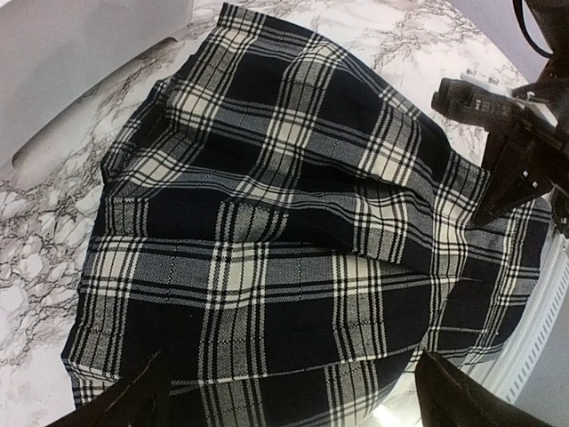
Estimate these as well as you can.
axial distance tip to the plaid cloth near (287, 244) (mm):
110
